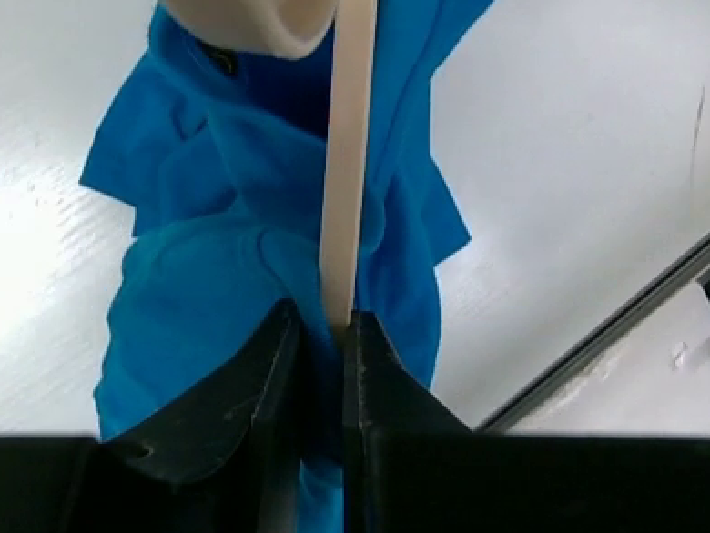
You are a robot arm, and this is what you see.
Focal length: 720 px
[request] Quick one: the spot at [248, 404] or the spot at [476, 50], which is farther out from the camera?
1: the spot at [248, 404] 2: the spot at [476, 50]
[reply] 2
[request] How far apart, point to point, are the spot at [474, 106] and the spot at [106, 97]?
1: 0.215 m 2: 0.071 m 3: 0.123 m 4: 0.374 m
[reply] 1
[request] If I'm looking through this camera, how far away is the spot at [106, 97]?
1: 0.376 m 2: 0.787 m 3: 0.260 m 4: 0.544 m
[reply] 1
[request] Now find how far the spot at [84, 297] is from the spot at [676, 153].
1: 0.616 m 2: 0.390 m
[reply] 2
[request] How far into the scene is the spot at [84, 297], counting from the camera?
1: 0.994 m 2: 0.382 m 3: 0.616 m 4: 0.237 m
[reply] 2
